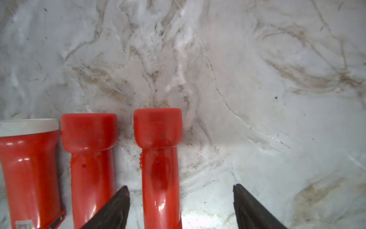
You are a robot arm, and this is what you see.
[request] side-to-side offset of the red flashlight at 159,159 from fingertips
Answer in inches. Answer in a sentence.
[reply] Lining my fingers up with the red flashlight at 159,159 takes a sideways move of 0.7 in left.
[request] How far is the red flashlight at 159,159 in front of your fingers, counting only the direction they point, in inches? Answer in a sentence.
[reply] Moving straight along its axis, the tool tip reaches the level of the red flashlight at 159,159 after 1.0 in.
